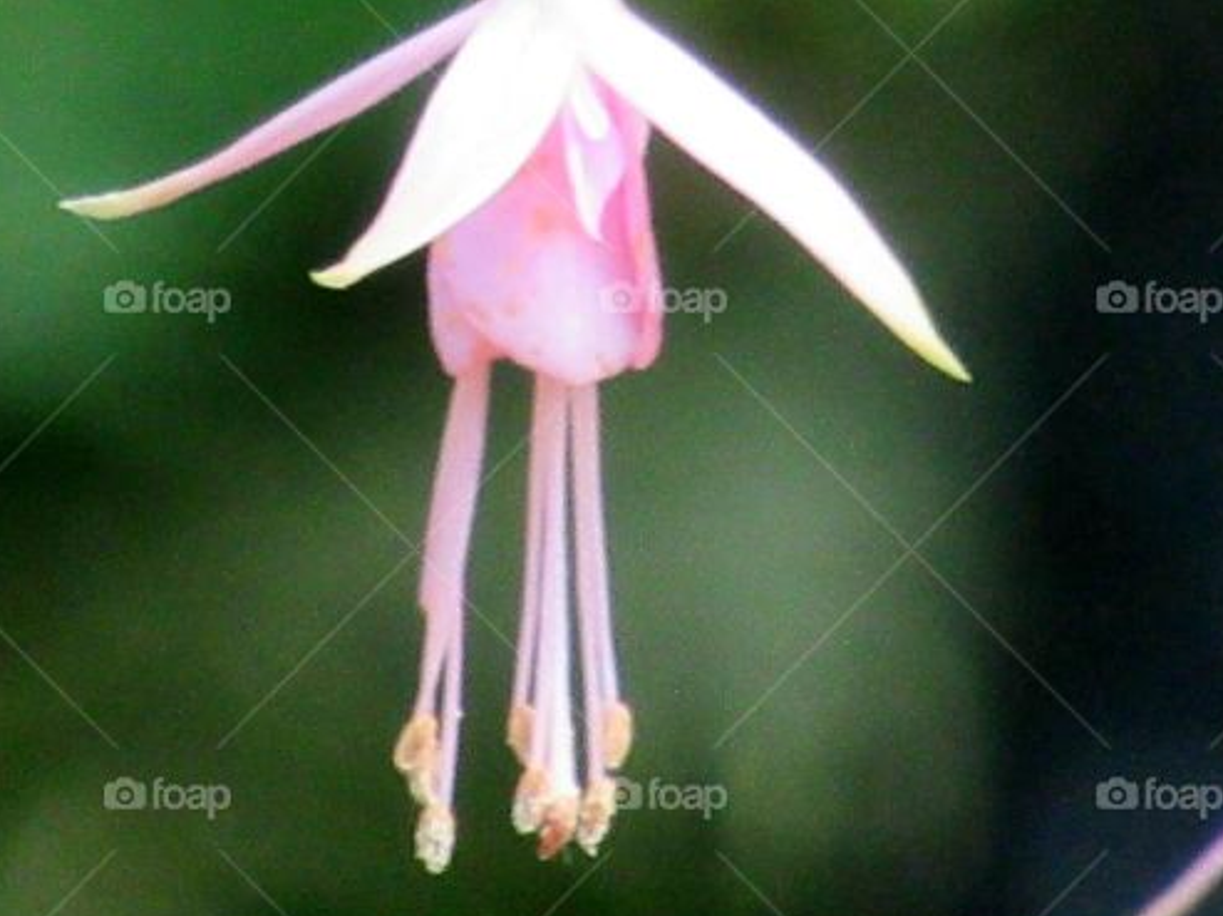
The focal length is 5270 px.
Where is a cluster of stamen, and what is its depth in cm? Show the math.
Location: (542, 634)
Opposite edges: (537, 378), (542, 852)
Size in pixels = √((542 − 537)² + (852 − 378)²) = 474 px
Actual size ≈ 1.9 cm
Distance = focal length × actual size / size in pixels = 5270 × 1.9 / 474 = 21.1 cm
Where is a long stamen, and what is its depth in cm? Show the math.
Location: (445, 619)
Opposite edges: (427, 862), (480, 363)
Size in pixels = √((480 − 427)² + (862 − 363)²) = 502 px
Actual size ≈ 2.0 cm
Distance = focal length × actual size / size in pixels = 5270 × 2.0 / 502 = 21.0 cm
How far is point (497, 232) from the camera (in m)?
0.203
